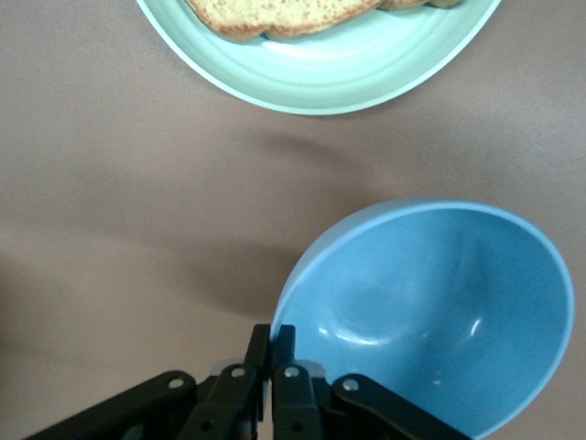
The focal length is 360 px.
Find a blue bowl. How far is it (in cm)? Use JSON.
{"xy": [440, 300], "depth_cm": 19.8}
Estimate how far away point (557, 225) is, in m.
0.241
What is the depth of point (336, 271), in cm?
19.1
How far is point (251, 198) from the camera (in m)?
0.237
